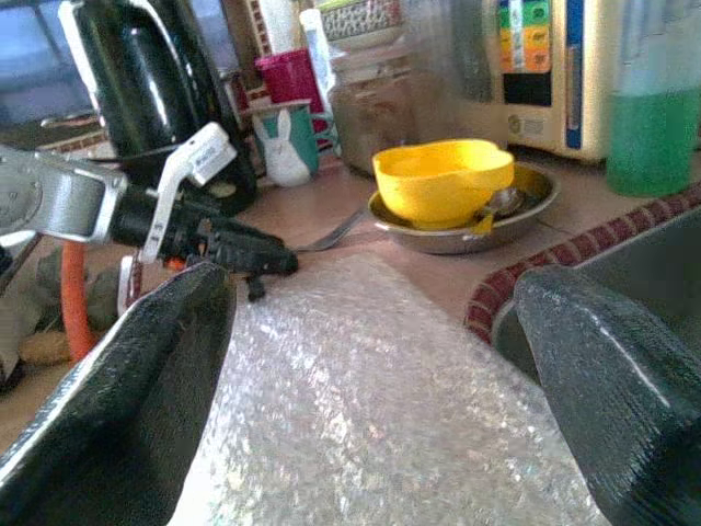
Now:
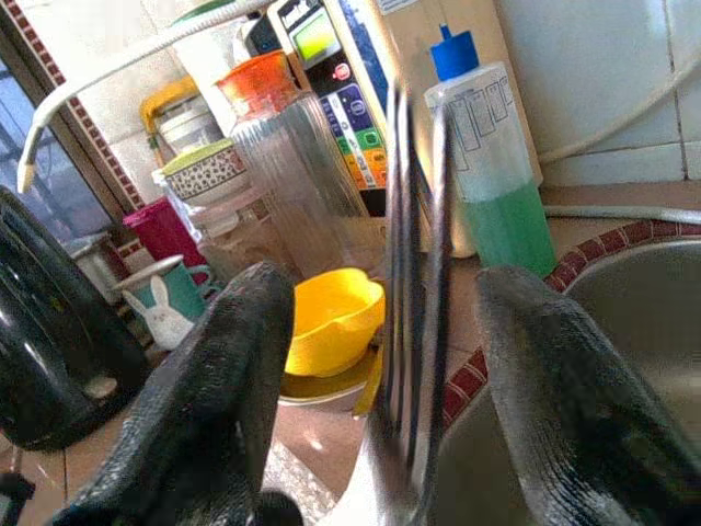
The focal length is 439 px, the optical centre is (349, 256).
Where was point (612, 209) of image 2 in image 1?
out of view
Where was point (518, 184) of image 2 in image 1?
[684, 86]
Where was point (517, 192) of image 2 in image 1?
[679, 93]
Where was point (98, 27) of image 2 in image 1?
out of view
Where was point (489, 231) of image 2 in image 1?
[630, 131]
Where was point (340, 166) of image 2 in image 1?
[492, 41]
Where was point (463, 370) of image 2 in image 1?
[562, 246]
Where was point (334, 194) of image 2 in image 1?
[476, 69]
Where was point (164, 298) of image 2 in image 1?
[286, 133]
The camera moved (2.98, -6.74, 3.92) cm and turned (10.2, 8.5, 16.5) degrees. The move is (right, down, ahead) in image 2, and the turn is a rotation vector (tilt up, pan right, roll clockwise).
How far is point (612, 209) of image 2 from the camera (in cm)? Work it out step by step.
Match in image 1: out of view, so can't triangulate
Depth ≈ 38.8 cm
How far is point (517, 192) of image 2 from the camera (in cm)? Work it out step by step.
Match in image 1: (679, 93)
Lens distortion: small
Corrected for the turn = (679, 93) rotated by (-10.2, -8.5, -16.5) degrees = (532, 121)
Disparity in y = 121 - 192 = -71 px
Pixels from centre = 121 - 256 = -135 px
Depth = (focal length * move down - pixels from centre * move ahead) / disparity = (439 * (-6.74) - (-135) * 3.92) / (-71) = (-2958.86 - (-529.2)) / (-71) = -2429.66 / (-71) = 34.2 cm
